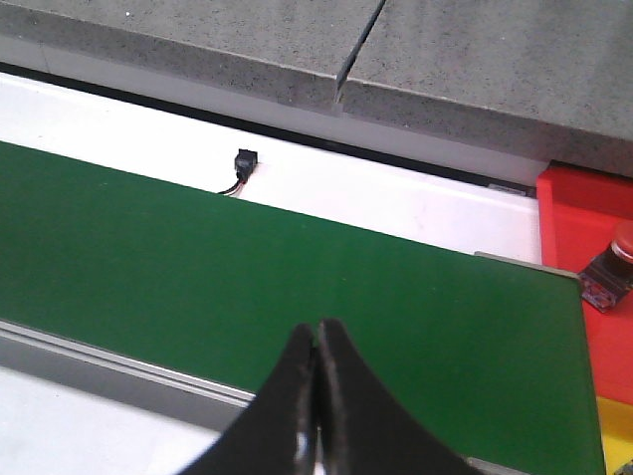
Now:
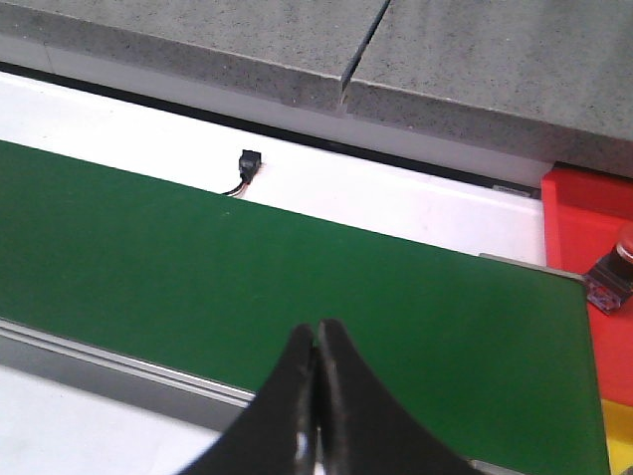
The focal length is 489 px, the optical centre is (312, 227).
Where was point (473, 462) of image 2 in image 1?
[468, 459]
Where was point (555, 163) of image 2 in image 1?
[551, 162]
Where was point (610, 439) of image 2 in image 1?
[606, 437]
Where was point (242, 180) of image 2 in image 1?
[238, 180]
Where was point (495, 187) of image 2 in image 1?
[490, 186]
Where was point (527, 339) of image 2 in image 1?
[522, 336]
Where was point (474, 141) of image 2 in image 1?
[469, 140]
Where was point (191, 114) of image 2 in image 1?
[189, 113]
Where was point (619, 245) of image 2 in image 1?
[614, 243]
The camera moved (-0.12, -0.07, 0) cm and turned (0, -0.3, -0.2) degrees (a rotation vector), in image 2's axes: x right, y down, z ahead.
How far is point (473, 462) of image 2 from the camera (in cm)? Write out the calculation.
Same point in image 1: (468, 459)
Lens distortion: small
Corrected for the turn = (468, 459) rotated by (0, 0.3, 0.2) degrees = (470, 460)
Disparity in x = 470 - 473 = -3 px, too small to triangulate
Estimated depth ≈ 26.1 cm
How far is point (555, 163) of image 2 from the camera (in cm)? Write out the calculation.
Same point in image 1: (551, 162)
Lens distortion: small
Corrected for the turn = (551, 162) rotated by (0, 0.3, 0.2) degrees = (554, 163)
Disparity in x = 554 - 555 = -1 px, too small to triangulate
Estimated depth ≈ 48.5 cm
